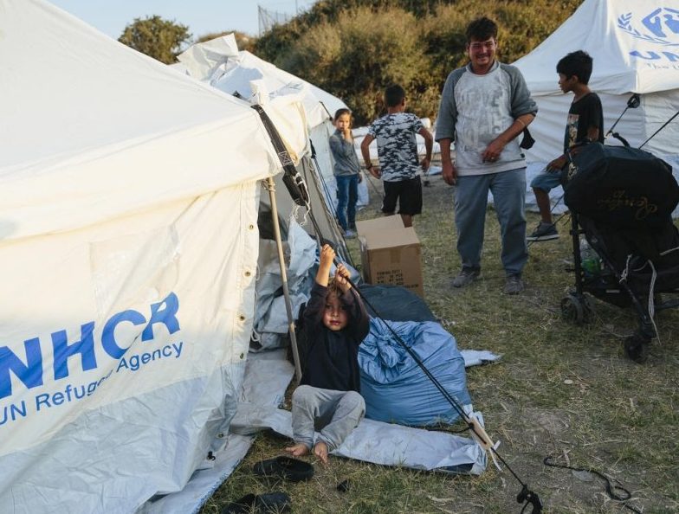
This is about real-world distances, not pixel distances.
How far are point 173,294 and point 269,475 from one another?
93 cm

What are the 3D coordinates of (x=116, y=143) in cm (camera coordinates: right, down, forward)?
(-96, -49, 276)

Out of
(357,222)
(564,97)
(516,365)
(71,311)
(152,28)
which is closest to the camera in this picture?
(71,311)

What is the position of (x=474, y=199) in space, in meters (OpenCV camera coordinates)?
(1.08, -0.46, 5.14)

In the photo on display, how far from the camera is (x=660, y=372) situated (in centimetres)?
362

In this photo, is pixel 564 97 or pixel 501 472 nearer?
pixel 501 472

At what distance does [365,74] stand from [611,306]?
17362 millimetres

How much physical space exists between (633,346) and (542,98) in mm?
5271

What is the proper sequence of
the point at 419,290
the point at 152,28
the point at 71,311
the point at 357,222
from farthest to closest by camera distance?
the point at 152,28
the point at 357,222
the point at 419,290
the point at 71,311

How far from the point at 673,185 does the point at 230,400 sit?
2.85 metres

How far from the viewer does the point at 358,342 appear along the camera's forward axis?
340cm

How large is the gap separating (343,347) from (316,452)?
60 centimetres

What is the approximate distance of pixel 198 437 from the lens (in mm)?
2930

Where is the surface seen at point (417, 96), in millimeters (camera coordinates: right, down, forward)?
(2523, -5172, 20562)

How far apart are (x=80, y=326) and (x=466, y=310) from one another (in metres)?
3.07

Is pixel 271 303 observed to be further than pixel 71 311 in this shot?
Yes

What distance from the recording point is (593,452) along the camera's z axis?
296cm

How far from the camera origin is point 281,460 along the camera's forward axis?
2.95 metres

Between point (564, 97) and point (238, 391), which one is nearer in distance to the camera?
point (238, 391)

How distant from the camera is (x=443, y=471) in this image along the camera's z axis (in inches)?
112

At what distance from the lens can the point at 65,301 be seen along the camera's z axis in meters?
2.59

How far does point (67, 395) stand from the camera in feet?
8.41

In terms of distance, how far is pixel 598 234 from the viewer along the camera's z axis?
402 cm
